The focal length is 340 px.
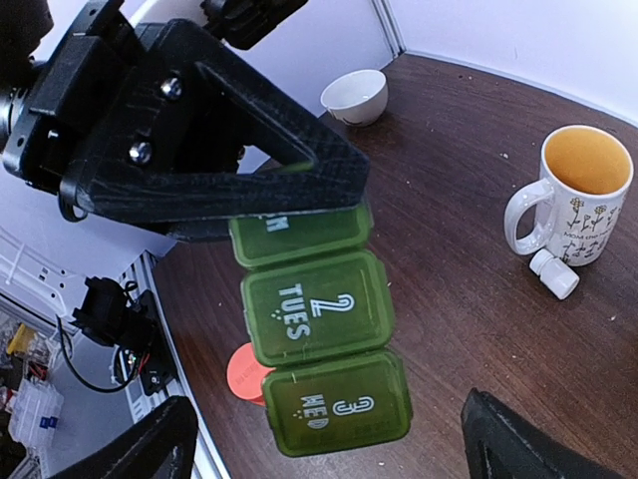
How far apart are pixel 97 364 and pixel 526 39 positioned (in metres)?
0.95

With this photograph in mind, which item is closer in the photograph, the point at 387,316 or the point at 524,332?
the point at 387,316

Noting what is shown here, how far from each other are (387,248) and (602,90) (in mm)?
427

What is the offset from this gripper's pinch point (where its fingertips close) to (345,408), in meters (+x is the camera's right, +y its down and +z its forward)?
(0.004, -0.006, -0.004)

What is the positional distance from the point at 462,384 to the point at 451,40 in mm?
613

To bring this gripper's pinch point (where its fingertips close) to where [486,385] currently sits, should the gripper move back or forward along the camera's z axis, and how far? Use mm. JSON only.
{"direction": "forward", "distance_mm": 179}

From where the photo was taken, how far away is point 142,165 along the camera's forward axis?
84 mm

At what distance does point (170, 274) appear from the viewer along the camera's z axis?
0.56 m

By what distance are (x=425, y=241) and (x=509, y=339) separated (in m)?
0.15

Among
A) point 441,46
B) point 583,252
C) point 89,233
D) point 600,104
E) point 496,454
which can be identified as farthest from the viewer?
point 441,46

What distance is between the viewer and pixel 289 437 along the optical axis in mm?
89

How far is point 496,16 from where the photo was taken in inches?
17.14

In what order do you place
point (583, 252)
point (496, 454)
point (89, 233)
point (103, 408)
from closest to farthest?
point (496, 454), point (583, 252), point (103, 408), point (89, 233)

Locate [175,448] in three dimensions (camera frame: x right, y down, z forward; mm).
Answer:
(-44, 63, 80)

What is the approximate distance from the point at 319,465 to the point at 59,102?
1.163 feet

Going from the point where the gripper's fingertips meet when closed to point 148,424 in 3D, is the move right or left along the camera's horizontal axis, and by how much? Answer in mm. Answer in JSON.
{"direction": "left", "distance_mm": 48}

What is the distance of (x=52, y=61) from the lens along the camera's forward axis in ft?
0.23

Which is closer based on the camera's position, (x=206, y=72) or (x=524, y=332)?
(x=206, y=72)

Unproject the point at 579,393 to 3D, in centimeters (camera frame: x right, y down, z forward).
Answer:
(23.3, 14.2, 22.4)

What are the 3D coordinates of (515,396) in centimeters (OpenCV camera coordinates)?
(17.6, 14.6, 25.3)

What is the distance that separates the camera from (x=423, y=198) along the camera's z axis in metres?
0.42

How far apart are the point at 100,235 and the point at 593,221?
2.492 ft

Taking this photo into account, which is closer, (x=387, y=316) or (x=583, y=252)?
(x=387, y=316)

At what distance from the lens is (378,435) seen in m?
0.09

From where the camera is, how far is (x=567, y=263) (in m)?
0.28

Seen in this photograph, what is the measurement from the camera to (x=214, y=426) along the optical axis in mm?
361

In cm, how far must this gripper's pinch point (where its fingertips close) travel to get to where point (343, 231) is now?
5.6
